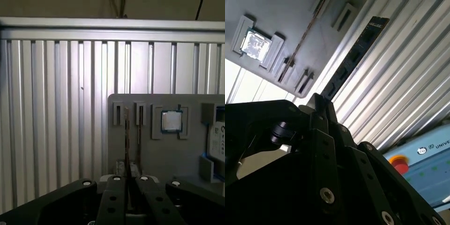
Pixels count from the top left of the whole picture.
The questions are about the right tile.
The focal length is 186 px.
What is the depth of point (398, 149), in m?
0.35
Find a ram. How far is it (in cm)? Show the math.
Position in the image: (351, 60)
Edge pixels: (324, 97), (381, 17)
Apparent size = sqrt((381 - 324)**2 + (97 - 17)**2) = 98 px
Physical size ~ 6.9 cm
Distance from the camera = focal length * physical size / apparent size = 186 * 6.9 / 98 = 13.1 cm
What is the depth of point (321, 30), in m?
0.27
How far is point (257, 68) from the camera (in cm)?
29.2
